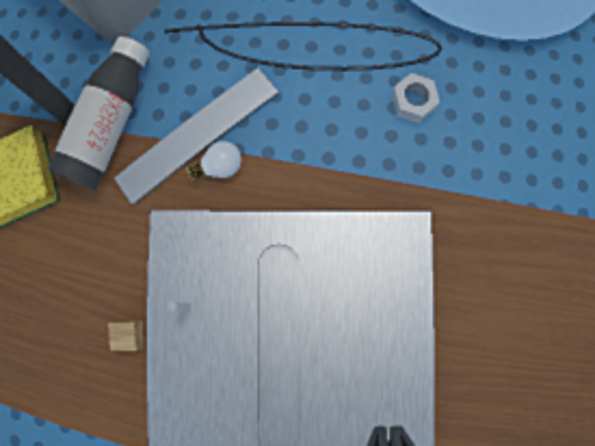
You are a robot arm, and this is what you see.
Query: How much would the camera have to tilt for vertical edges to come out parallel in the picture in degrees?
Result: 81
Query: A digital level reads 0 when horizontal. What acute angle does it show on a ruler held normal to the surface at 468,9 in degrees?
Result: 75
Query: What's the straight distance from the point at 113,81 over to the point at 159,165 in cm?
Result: 7
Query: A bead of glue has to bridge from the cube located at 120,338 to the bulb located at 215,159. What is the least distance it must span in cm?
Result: 11
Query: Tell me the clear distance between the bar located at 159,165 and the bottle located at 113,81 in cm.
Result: 1
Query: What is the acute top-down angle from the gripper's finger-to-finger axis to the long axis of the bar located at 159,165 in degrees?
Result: 39
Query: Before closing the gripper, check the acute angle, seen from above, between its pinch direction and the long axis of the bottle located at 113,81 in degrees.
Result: 71
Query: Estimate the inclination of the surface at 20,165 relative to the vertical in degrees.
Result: 90
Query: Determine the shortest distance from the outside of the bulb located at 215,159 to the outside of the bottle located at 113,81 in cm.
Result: 6
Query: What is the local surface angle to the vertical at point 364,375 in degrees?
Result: 90
